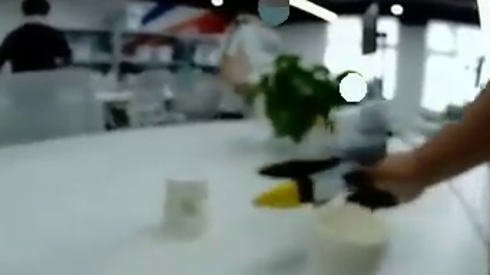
1. In image coordinates where x increases rightward, what sign, positive or negative, does the horizontal displacement from the smaller-looking white cup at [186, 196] to the green plant have?
Positive
2. In a mirrored copy of this image, which would be further left, the green plant or the smaller-looking white cup?
The green plant
3. Which of the smaller-looking white cup or the green plant could the wrist camera touch with a longer straight move?
The green plant
4. Would the green plant need a longer hook than the smaller-looking white cup to pull it in to the camera?
Yes
